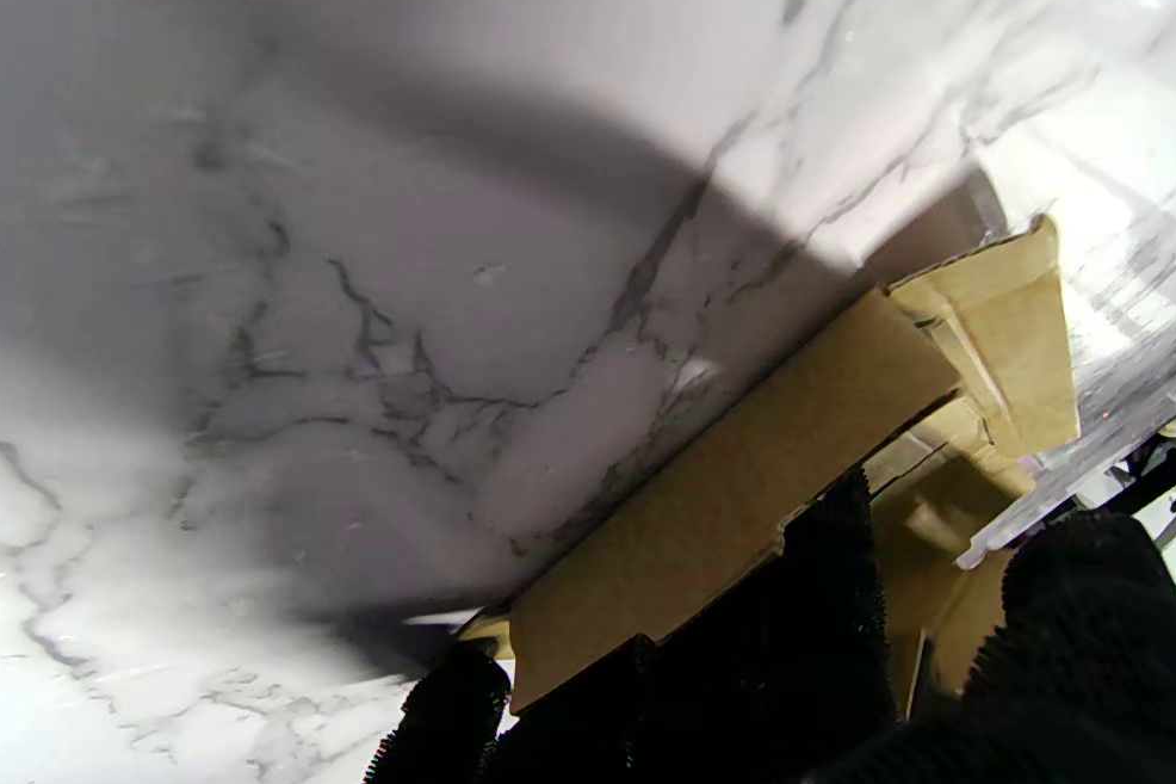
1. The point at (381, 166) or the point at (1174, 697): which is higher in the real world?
the point at (1174, 697)
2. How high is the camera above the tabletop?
approximately 2.2 inches
